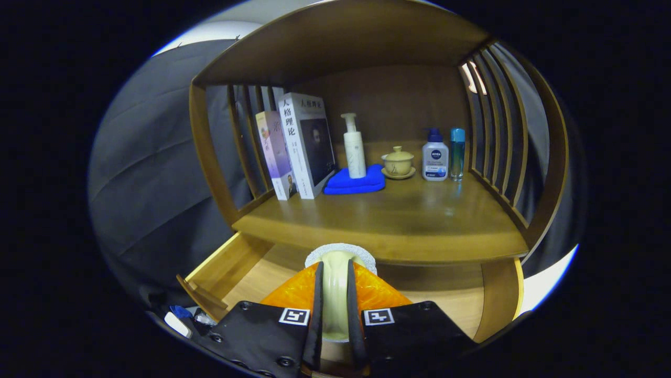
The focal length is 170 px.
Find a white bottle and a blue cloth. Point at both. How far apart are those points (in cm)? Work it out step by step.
White bottle: pixel (434, 150), depth ≈ 32.7 cm
Blue cloth: pixel (341, 185), depth ≈ 37.9 cm
Gap across the image ≈ 22.3 cm
Depth gap = 37.9 − 32.7 = 5.2 cm
Total distance = √(gap across the image² + depth gap²) = √(22.3² + 5.2²) = 22.9 cm
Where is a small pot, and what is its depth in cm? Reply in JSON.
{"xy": [397, 160], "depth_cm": 36.9}
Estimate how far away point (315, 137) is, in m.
0.381
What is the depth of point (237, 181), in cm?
78.4
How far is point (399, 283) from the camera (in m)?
0.249
